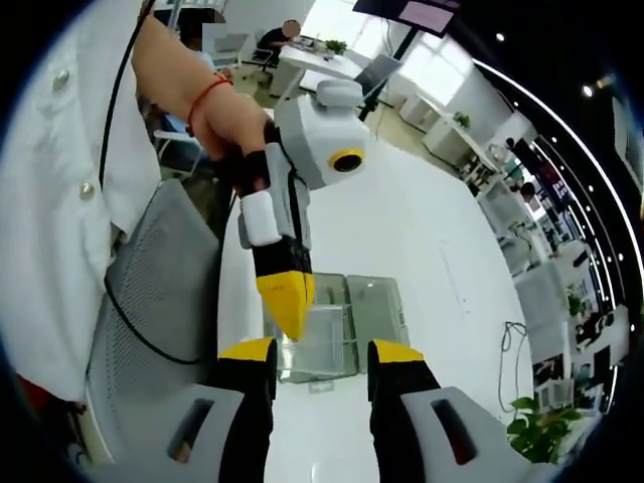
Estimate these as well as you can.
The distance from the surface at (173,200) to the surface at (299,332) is 209 millimetres.
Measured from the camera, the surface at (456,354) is 385 millimetres away.
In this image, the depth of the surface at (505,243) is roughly 1567 millimetres.
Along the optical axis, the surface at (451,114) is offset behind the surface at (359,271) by 2802 millimetres.
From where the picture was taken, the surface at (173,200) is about 204 millimetres away.
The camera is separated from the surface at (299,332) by 133 millimetres.
